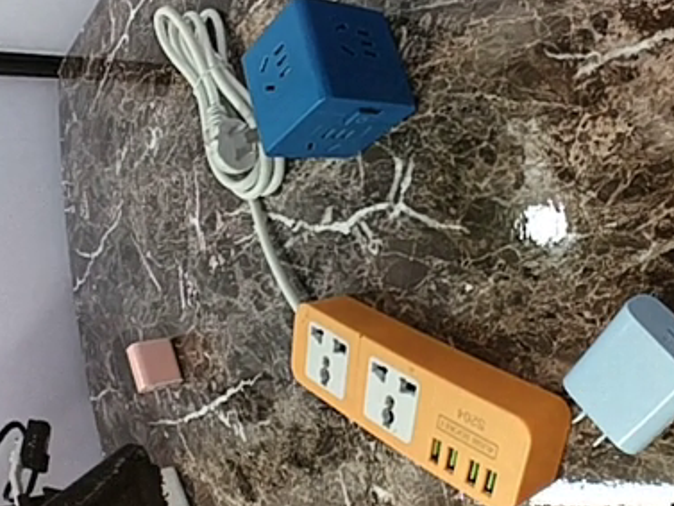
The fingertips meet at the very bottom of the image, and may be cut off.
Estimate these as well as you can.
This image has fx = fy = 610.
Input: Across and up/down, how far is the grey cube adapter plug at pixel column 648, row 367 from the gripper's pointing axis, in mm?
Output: 78 millimetres to the right and 55 millimetres down
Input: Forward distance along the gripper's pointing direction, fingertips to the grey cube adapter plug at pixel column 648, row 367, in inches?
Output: About 3.4 inches
